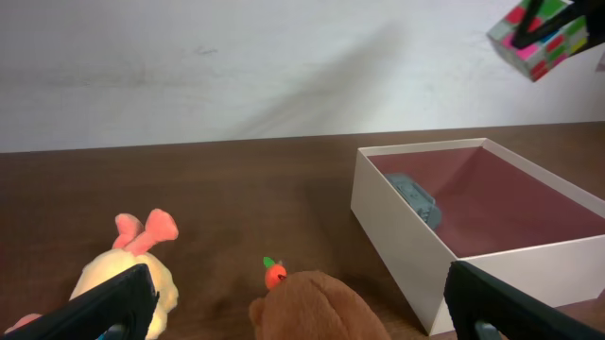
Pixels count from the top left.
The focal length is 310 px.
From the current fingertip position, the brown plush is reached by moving 0.2 in right, 3.4 in down and 2.4 in forward.
